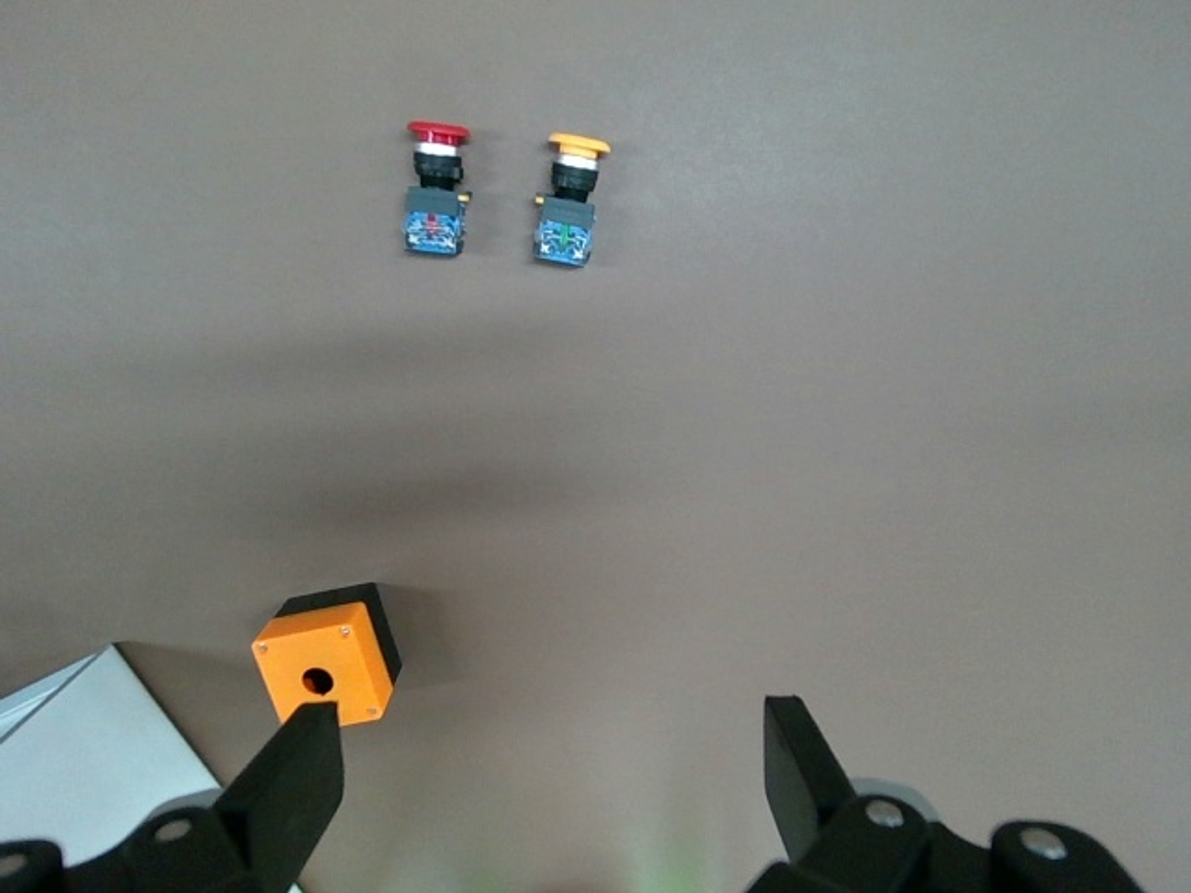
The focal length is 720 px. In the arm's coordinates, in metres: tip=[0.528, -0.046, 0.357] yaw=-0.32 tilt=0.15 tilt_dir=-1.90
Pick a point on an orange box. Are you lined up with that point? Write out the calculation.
Orange box: pixel (330, 655)
Going straight down, the gripper lands at: (580, 402)
Gap right in the picture ≈ -0.173 m
Gap up in the picture ≈ -0.162 m
Picture right, in the arm's axes = (cos(yaw), sin(yaw)) = (cos(-0.32), sin(-0.32)) = (0.949, -0.315)
Picture up, in the arm's axes = (-sin(yaw), cos(yaw)) = (0.315, 0.949)
Move = gap right * picture right + gap up * picture up = -0.173 * (0.949, -0.315) + (-0.162) * (0.315, 0.949) = (-0.215, -0.099) m
New position = tip + move = (0.528, -0.046) + (-0.215, -0.099) = (0.313, -0.145) m
Length of the move = sqrt((-0.215)^2 + (-0.099)^2) = 0.237 m
Lined up (within 0.02 m)? 0.237 >= 0.02, so no
